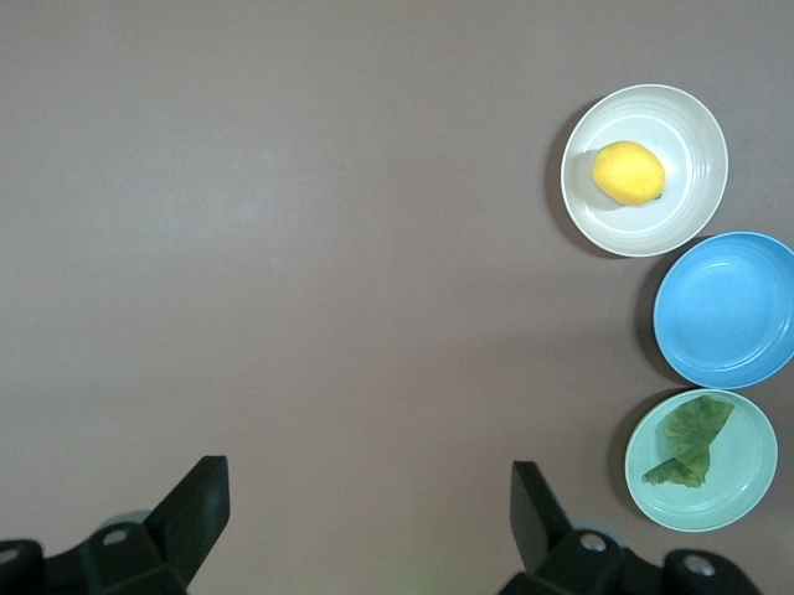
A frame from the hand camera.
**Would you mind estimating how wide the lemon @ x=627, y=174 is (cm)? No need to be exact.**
roughly 8 centimeters

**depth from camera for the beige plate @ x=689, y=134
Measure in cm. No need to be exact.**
The beige plate @ x=689, y=134 sits about 56 centimeters away.

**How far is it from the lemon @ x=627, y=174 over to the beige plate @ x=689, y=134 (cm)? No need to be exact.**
Close to 12 centimeters.

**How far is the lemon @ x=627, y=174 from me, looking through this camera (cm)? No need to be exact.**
Around 52 centimeters.

